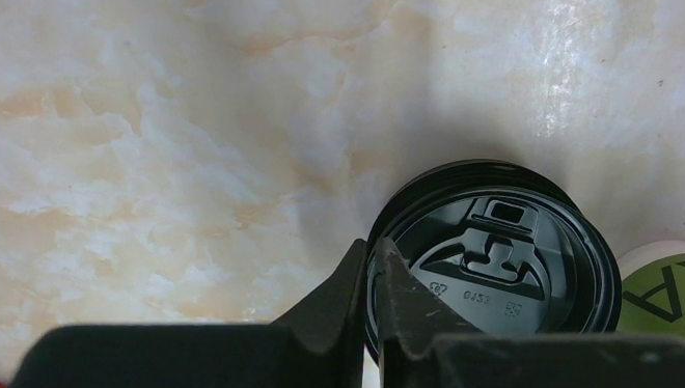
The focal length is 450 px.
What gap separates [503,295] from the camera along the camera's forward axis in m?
0.164

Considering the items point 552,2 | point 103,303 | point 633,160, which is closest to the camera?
point 552,2

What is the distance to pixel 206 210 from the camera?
19.8 cm

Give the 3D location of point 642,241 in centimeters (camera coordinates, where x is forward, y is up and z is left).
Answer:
(20.2, -2.2, -14.2)

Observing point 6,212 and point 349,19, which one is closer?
point 349,19

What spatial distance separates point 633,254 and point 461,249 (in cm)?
10.6

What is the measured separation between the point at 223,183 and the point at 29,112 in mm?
77

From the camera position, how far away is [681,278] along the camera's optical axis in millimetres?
175

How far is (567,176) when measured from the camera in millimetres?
187

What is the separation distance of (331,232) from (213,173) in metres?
0.057

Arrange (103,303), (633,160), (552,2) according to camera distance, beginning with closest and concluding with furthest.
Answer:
(552,2) < (633,160) < (103,303)

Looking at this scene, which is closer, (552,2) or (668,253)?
(552,2)

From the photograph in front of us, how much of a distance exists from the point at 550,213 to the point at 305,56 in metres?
0.103

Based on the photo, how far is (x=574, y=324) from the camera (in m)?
0.164

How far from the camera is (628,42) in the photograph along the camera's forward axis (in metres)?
0.160

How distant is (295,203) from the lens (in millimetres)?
196

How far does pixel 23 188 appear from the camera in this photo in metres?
0.195

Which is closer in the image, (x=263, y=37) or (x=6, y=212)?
(x=263, y=37)

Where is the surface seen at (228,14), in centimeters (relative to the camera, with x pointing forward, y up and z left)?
(16.0, 6.4, 4.0)

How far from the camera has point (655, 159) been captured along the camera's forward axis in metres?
0.182

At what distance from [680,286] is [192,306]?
0.713 ft

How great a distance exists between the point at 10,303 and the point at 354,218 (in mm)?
173

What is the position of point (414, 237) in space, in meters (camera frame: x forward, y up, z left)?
(0.153, -0.015, -0.025)
